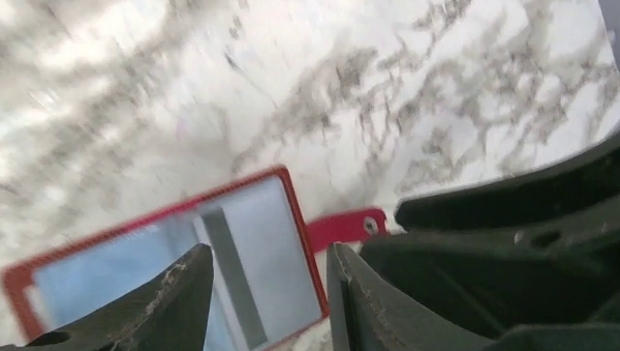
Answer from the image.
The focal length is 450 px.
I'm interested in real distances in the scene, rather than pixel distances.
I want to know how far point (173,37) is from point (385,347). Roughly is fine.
Estimated: 218 mm.

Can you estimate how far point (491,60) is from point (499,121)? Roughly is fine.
I'd say 51 mm.

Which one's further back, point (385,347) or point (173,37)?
Point (173,37) is the more distant one.

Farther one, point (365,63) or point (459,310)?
Farther: point (365,63)

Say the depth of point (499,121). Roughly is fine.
The depth is 388 mm.

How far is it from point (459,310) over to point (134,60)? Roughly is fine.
Estimated: 196 mm.

